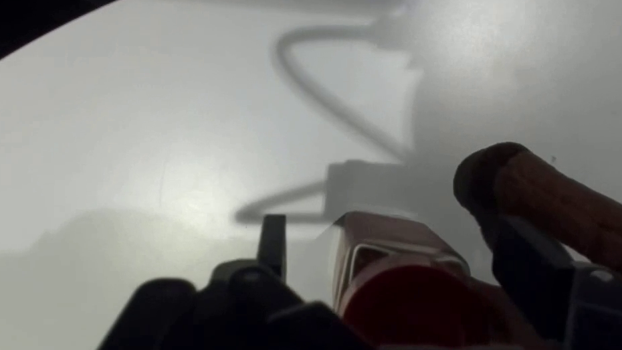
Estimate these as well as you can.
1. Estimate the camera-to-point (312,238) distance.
0.253 meters
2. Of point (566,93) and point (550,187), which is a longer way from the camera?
point (566,93)
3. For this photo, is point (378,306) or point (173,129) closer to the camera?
point (378,306)
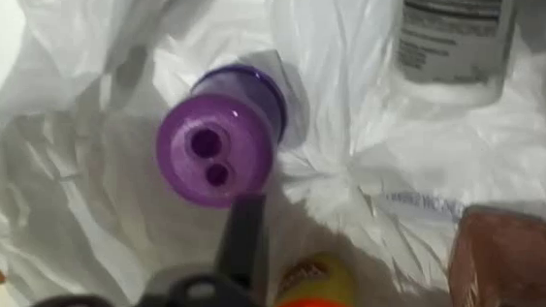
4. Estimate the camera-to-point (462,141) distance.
0.315 meters
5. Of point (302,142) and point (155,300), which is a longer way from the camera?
point (302,142)
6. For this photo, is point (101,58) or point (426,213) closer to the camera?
point (101,58)
